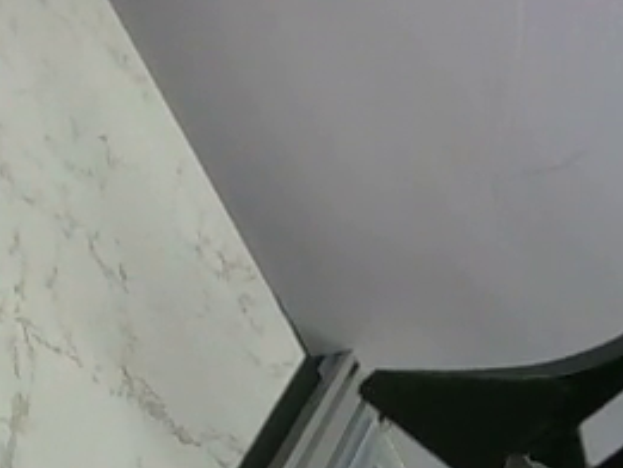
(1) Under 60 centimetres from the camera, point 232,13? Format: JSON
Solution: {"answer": false}
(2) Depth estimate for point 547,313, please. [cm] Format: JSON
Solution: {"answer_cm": 77.8}
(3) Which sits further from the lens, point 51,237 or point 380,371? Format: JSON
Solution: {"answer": "point 51,237"}
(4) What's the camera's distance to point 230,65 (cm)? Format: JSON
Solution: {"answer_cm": 76.9}
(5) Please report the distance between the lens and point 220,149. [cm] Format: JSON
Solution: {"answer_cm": 80.1}
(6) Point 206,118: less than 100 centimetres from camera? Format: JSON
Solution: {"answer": true}
